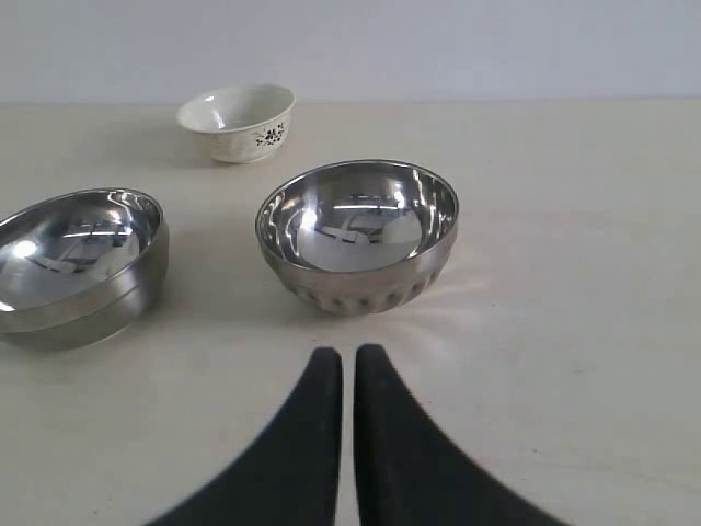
1. Is the spot at <33, 56> set back farther from the camera than the spot at <432, 36>? Return a boolean.
True
2. Is the spot at <502, 104> in excess of 1500mm from the lens? Return a boolean.
False
3. Check whether the distance from the camera to the spot at <290, 506> is below 30mm. Return a boolean.
False
4. Given the spot at <454, 249> and the spot at <204, 208>, return the one closer to the camera.
The spot at <454, 249>.
5. From this vantage point, how far off is the spot at <175, 202>? [mm]
530mm.
